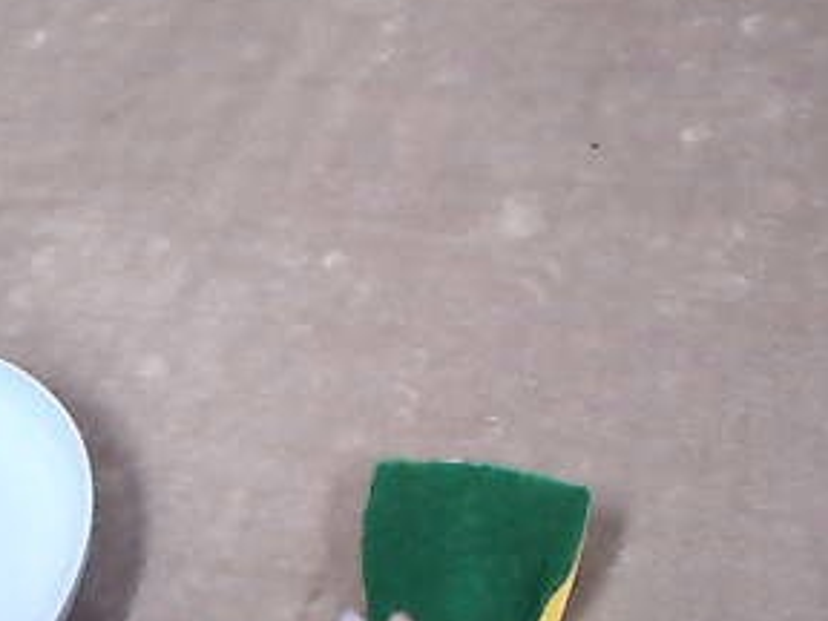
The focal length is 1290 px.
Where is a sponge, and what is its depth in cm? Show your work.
Pixel: (472, 547)
Edges: (367, 580), (562, 616)
Span in pixels = sqrt((562 - 367)^2 + (616 - 580)^2) = 198 px
True span ≈ 5.7 cm
Distance from the camera = focal length * true span / span in pixels = 1290 * 5.7 / 198 = 37.1 cm
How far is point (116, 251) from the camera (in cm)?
53.2
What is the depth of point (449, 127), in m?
0.560
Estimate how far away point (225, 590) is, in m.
0.413
